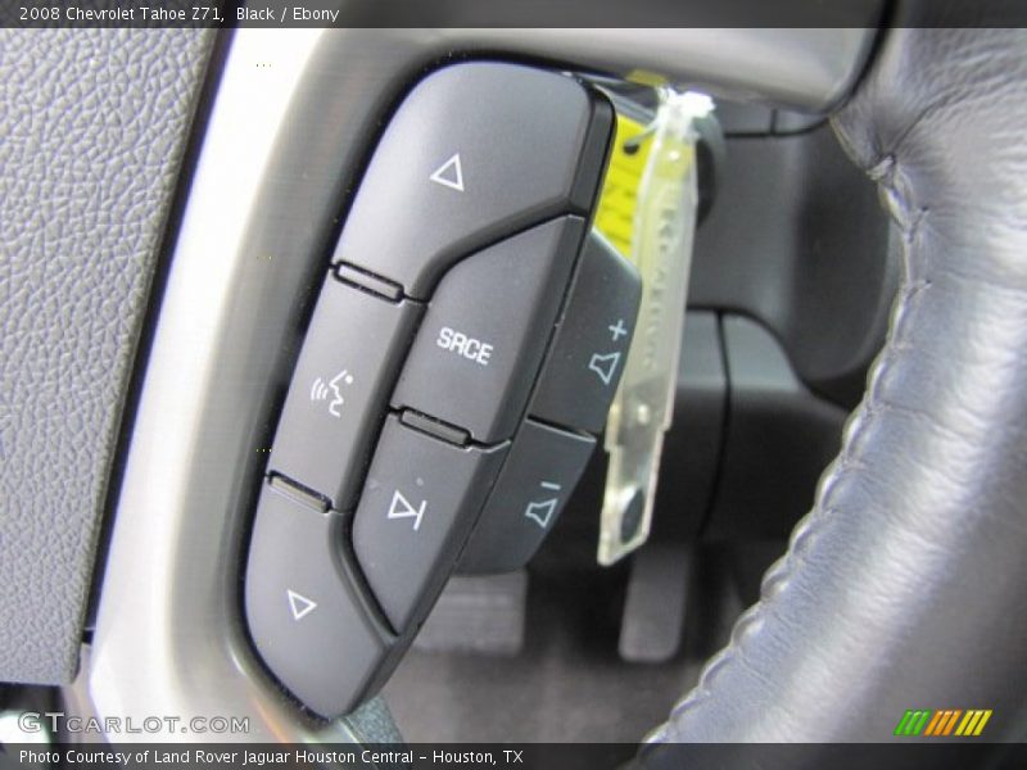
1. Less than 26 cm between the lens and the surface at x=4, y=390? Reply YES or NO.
YES
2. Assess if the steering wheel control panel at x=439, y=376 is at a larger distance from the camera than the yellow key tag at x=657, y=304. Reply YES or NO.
NO
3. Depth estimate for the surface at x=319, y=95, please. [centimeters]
15.5 cm
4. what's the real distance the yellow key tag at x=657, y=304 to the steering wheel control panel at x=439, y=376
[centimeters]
8.7 cm
